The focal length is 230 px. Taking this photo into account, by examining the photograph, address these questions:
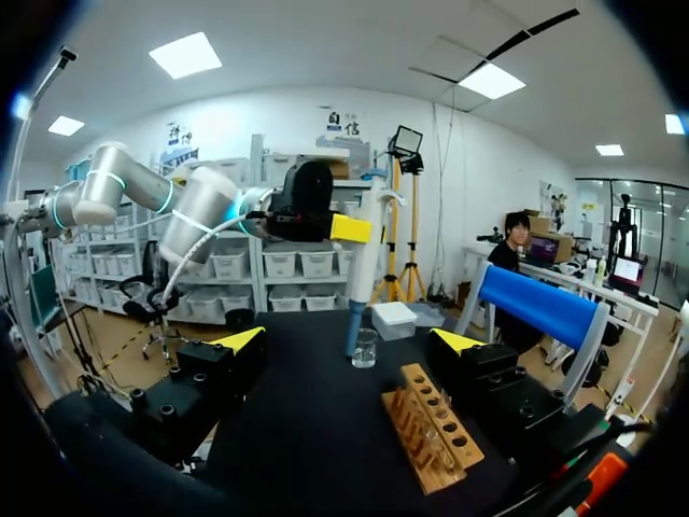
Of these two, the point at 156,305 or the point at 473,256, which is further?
the point at 473,256

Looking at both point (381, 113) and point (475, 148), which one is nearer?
point (381, 113)

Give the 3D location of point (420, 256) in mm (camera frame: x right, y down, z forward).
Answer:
(858, 64, 2646)

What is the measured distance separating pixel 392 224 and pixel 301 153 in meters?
0.99

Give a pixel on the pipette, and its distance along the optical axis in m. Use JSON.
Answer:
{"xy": [366, 267], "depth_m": 0.235}

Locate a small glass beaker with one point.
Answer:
[365, 348]

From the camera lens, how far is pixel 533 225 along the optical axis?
2.66 m

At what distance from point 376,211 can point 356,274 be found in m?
0.07

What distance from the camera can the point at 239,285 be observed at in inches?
82.57

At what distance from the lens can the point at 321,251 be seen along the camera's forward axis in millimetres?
1952

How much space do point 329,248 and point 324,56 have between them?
1.87 m

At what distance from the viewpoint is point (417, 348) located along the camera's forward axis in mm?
567

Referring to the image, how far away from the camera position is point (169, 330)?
168.9cm

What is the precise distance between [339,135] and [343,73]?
2.394 ft

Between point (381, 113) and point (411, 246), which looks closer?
point (411, 246)

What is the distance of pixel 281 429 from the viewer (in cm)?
29.8

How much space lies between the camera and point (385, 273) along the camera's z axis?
214.0 cm

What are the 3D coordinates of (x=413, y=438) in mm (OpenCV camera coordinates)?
(106, 305, 265)

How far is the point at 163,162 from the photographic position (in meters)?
1.90

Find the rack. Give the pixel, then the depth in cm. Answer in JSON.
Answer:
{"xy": [435, 428], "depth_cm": 22.9}
